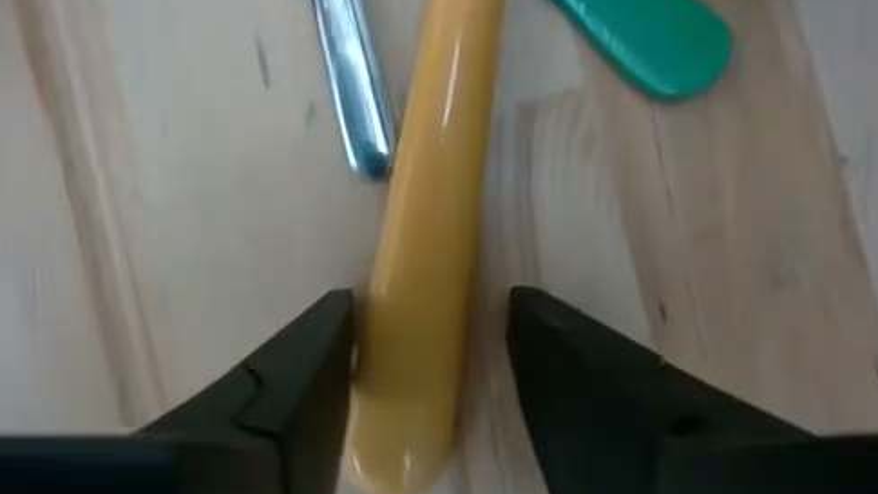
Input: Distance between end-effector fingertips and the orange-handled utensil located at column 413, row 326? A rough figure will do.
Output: 2 centimeters
